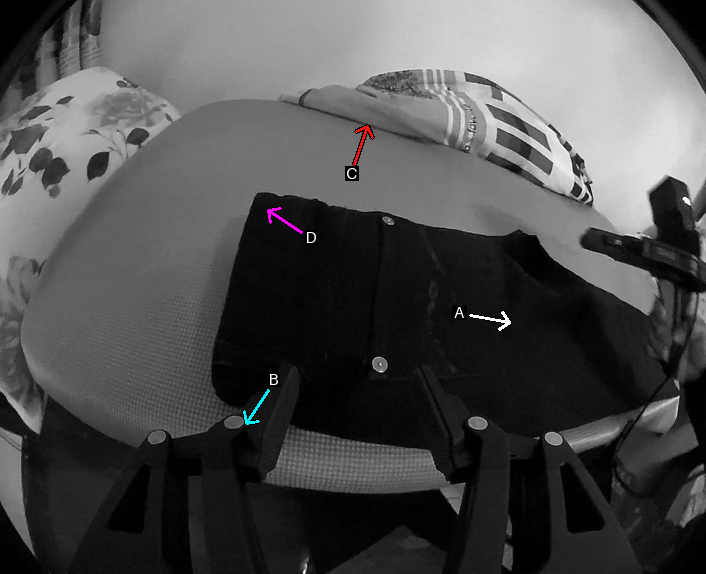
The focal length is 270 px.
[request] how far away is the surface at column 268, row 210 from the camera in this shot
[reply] ~17.3 cm
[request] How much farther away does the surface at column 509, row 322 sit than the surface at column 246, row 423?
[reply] ~13.1 cm
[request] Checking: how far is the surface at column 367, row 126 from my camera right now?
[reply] ~41.4 cm
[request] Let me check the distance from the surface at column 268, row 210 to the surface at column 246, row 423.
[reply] ~14.2 cm
